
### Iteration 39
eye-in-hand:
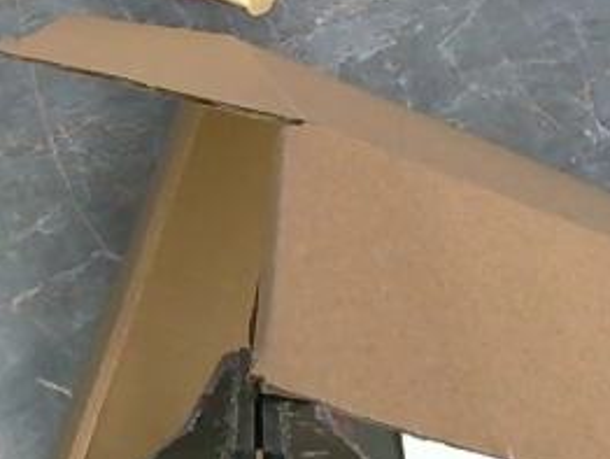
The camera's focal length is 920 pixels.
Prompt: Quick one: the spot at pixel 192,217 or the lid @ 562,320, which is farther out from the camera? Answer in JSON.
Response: {"result": "spot at pixel 192,217"}

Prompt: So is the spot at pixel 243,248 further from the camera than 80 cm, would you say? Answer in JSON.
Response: {"result": false}


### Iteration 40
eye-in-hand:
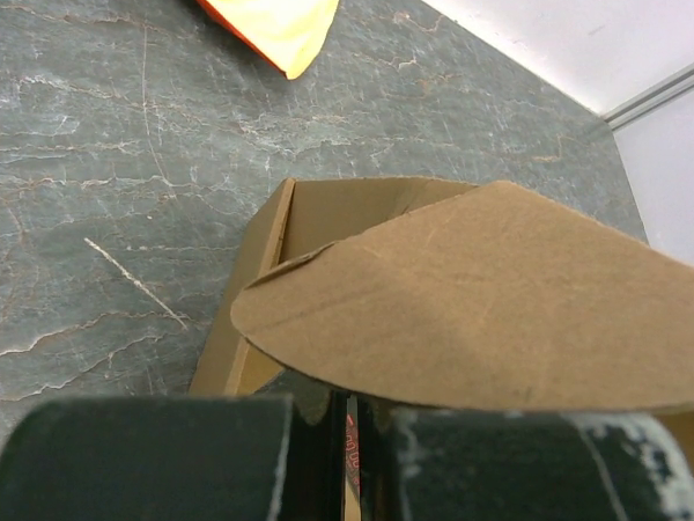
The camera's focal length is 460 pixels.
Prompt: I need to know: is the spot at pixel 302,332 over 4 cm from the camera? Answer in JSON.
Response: {"result": true}

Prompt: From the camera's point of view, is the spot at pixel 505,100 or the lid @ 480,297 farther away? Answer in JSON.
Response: {"result": "spot at pixel 505,100"}

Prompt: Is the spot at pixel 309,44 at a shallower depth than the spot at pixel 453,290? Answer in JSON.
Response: {"result": false}

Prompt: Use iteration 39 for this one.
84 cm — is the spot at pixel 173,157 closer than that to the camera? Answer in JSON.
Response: {"result": true}


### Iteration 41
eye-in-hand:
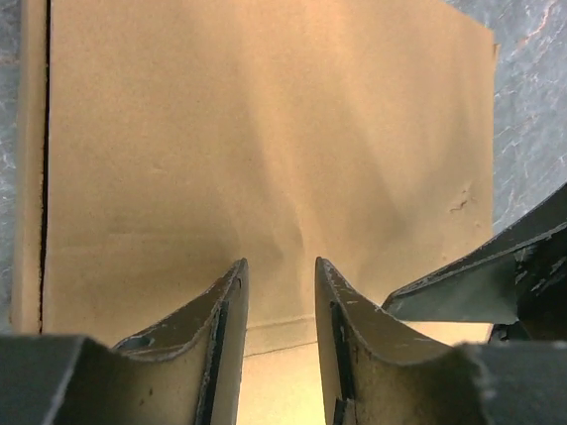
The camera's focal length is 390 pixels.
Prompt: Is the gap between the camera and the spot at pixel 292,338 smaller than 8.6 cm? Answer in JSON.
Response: {"result": false}

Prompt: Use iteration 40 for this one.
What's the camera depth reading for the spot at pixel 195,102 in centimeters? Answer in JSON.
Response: {"result_cm": 30.3}

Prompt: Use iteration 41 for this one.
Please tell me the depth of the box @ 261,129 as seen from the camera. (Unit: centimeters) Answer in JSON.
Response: {"result_cm": 16.4}

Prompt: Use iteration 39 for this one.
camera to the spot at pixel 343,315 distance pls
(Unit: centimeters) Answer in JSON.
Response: {"result_cm": 13.1}

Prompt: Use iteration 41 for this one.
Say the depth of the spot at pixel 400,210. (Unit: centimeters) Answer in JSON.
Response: {"result_cm": 22.3}

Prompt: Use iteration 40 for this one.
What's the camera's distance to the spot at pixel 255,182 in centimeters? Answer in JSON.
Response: {"result_cm": 31.0}

